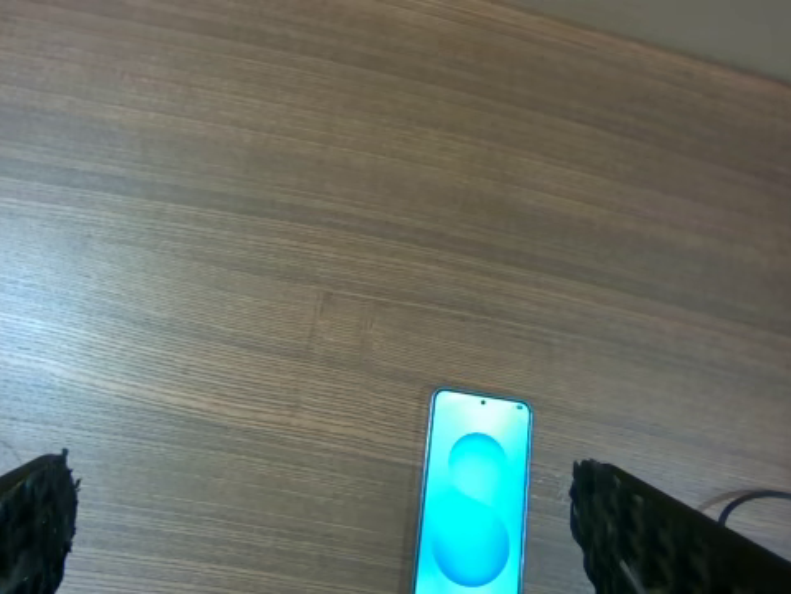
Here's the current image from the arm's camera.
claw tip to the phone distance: 28.5 centimetres
